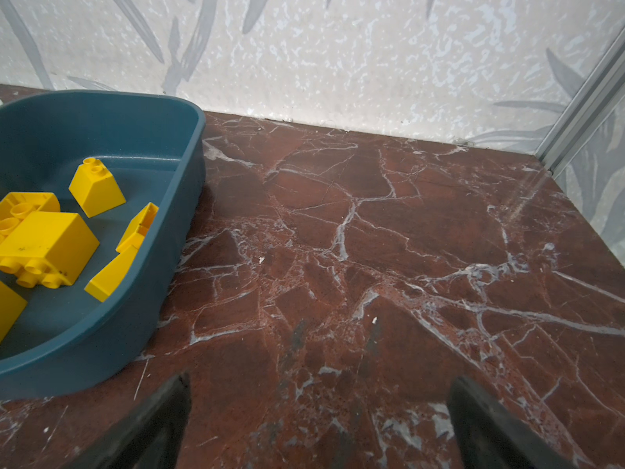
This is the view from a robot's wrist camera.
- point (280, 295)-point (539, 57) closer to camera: point (280, 295)
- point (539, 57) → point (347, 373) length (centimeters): 44.5
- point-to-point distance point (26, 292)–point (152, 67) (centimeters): 35.4
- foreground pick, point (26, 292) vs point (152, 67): point (26, 292)
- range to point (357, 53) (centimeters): 36.4
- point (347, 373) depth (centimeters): 17.1
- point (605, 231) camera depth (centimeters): 33.2
